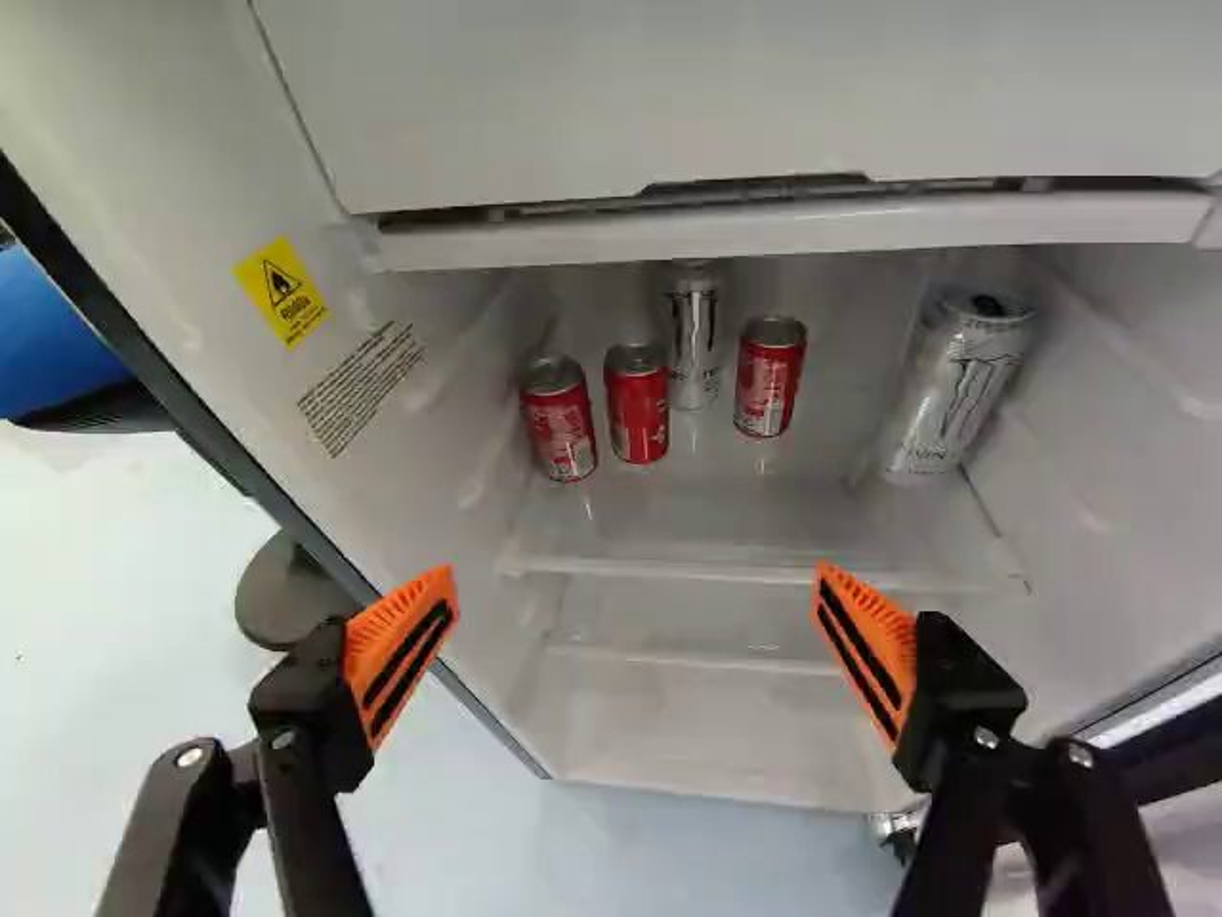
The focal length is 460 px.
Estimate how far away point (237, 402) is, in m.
0.17
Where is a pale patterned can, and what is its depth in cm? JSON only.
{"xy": [955, 388], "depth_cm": 31.7}
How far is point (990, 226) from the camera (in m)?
0.17
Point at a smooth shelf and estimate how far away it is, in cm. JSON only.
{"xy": [764, 512], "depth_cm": 59.2}
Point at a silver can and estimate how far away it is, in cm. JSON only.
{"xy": [697, 344], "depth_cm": 43.6}
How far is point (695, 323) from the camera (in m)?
0.42
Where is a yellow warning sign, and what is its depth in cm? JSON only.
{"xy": [283, 291], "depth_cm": 17.7}
